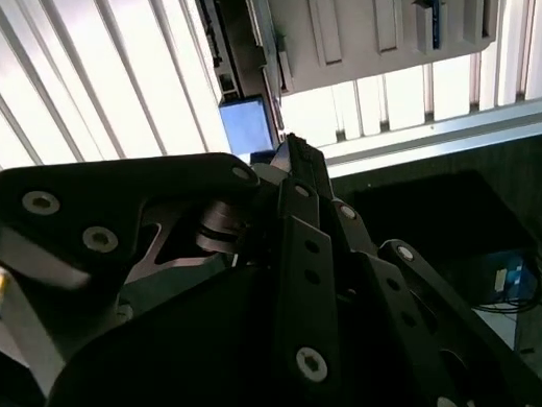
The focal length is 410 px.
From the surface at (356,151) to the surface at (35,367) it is 13.4 in.
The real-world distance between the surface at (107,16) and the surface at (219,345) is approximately 12.3 in.
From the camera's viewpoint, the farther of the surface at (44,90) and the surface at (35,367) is the surface at (44,90).
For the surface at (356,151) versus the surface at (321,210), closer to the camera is the surface at (321,210).
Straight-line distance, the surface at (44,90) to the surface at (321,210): 12.2 in.
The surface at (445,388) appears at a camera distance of 2.9 in.
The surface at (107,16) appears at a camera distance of 12.1 in.
